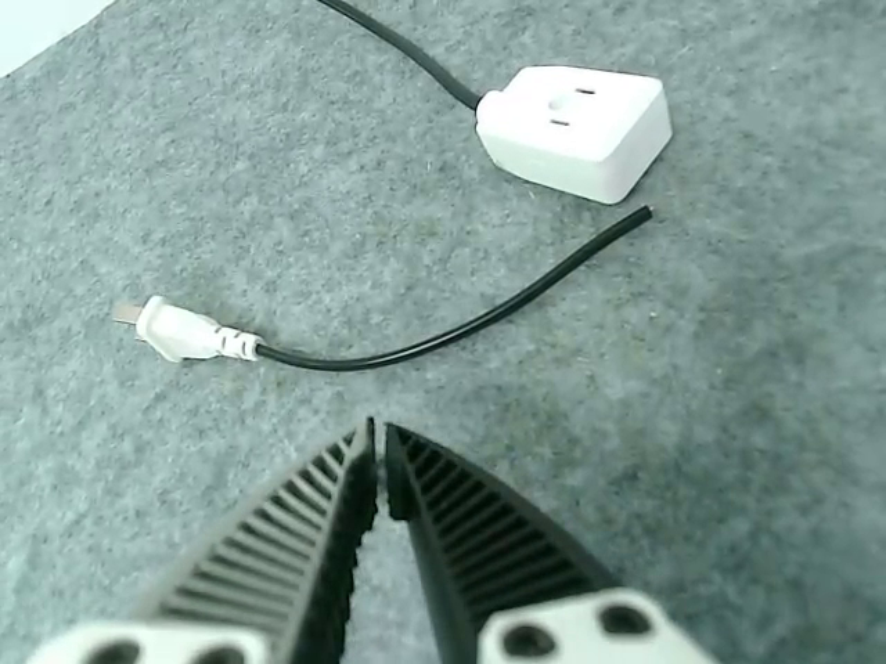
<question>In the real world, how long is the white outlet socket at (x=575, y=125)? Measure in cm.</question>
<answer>~5.2 centimeters</answer>
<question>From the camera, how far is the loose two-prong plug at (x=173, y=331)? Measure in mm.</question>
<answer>~206 millimeters</answer>
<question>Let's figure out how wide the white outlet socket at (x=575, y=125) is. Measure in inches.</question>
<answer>~1.3 inches</answer>
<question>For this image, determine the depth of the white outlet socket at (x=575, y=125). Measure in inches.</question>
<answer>~6.5 inches</answer>
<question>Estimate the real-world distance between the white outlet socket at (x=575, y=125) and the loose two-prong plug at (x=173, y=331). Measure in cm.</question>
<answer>~14.0 centimeters</answer>
